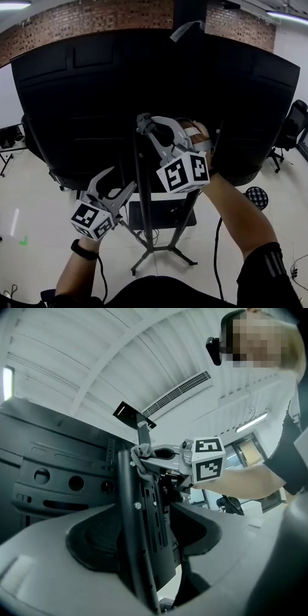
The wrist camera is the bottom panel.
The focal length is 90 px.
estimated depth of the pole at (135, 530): 14 centimetres
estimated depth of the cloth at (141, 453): 20 centimetres
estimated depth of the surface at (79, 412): 121 centimetres
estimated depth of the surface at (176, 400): 120 centimetres
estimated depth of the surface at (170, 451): 24 centimetres
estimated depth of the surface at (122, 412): 43 centimetres
